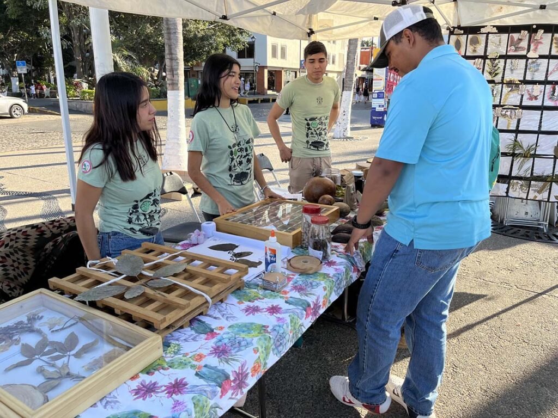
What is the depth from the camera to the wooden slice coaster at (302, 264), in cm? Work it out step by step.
Edge pixels: (286, 264), (322, 264)
Real size across the line of sight ≈ 15.7 cm
Apparent size = 322 - 286 = 36 px
Focal length ≈ 410 px
Distance = focal length × real size / apparent size = 410 × 15.7 / 36 = 178.8 cm
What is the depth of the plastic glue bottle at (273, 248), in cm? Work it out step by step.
Edge pixels: (272, 229), (272, 272)
Real size across the line of sight ≈ 18.0 cm
Apparent size = 272 - 229 = 43 px
Distance = focal length × real size / apparent size = 410 × 18.0 / 43 = 171.6 cm
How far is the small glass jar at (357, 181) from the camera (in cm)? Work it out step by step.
Edge pixels: (356, 169), (361, 193)
Real size across the line of sight ≈ 16.7 cm
Apparent size = √((361 - 356)² + (193 - 169)²) = 25 px
Distance = focal length × real size / apparent size = 410 × 16.7 / 25 = 273.9 cm
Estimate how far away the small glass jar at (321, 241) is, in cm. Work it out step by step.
Edge pixels: (321, 214), (321, 261)
Real size across the line of sight ≈ 21.9 cm
Apparent size = 261 - 214 = 47 px
Distance = focal length × real size / apparent size = 410 × 21.9 / 47 = 191.0 cm
